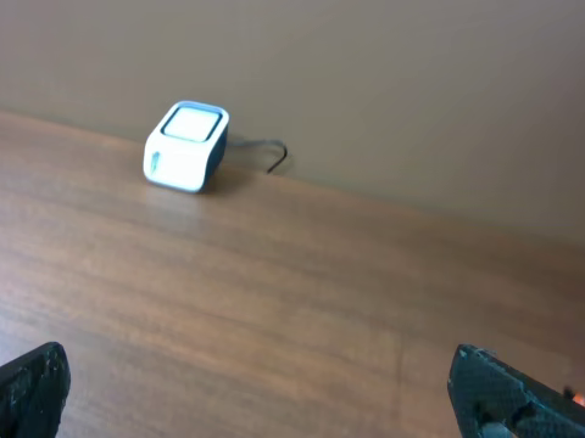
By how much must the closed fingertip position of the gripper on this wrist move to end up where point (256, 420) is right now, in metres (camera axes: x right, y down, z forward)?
(-0.017, 0.103, 0.174)

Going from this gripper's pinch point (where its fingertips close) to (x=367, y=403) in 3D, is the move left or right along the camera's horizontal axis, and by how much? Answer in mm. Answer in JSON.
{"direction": "right", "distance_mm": 64}

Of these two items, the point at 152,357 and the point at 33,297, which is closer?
the point at 152,357

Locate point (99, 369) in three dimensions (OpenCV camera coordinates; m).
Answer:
(-0.140, 0.110, 0.275)

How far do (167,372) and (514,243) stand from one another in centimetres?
50.0

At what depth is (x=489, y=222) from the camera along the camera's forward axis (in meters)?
0.618

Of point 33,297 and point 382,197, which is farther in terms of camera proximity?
point 382,197

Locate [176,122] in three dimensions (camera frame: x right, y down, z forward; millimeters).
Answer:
(-166, -138, 548)

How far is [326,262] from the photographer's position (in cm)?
44.9

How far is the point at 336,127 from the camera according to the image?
0.598 metres

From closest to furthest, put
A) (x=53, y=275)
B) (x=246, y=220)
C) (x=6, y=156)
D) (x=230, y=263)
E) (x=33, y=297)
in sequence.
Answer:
(x=33, y=297) < (x=53, y=275) < (x=230, y=263) < (x=246, y=220) < (x=6, y=156)

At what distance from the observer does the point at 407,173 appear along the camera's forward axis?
610mm

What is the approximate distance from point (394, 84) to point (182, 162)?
0.310 meters

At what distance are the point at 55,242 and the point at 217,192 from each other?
0.220 metres

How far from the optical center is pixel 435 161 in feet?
1.949

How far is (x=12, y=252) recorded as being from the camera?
0.362 m

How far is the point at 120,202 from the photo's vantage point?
47.9cm

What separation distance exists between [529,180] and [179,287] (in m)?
0.503

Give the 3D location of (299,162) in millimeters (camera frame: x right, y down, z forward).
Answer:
(9, -90, 634)

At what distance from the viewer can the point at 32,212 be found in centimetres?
42.6

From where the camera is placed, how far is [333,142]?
610 mm

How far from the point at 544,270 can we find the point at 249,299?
38.8 cm

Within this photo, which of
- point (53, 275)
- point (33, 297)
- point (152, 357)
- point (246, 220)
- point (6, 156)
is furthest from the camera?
point (6, 156)

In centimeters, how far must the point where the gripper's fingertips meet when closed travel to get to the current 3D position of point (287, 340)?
25.2

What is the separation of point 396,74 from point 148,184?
374 mm

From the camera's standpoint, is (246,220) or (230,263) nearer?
(230,263)

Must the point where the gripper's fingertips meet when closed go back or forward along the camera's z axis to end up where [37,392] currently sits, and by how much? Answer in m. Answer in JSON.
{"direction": "back", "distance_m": 0.017}
